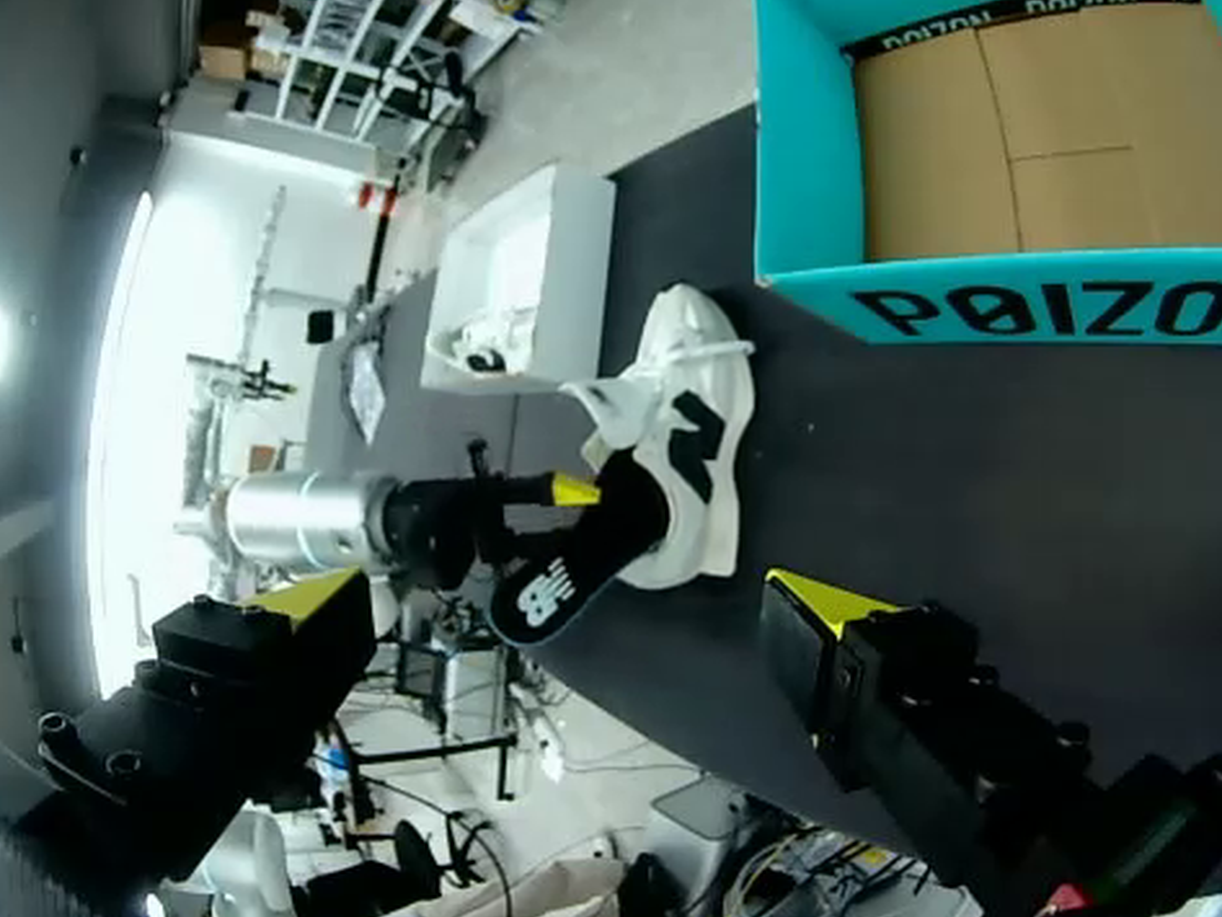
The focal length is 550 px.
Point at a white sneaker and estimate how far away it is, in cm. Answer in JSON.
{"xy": [678, 409], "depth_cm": 46.5}
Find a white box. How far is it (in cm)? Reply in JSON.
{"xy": [556, 269], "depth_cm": 65.9}
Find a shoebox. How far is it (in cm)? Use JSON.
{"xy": [983, 50], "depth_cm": 29.3}
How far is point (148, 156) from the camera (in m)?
3.557
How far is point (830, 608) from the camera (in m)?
0.083
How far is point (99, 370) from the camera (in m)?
3.307
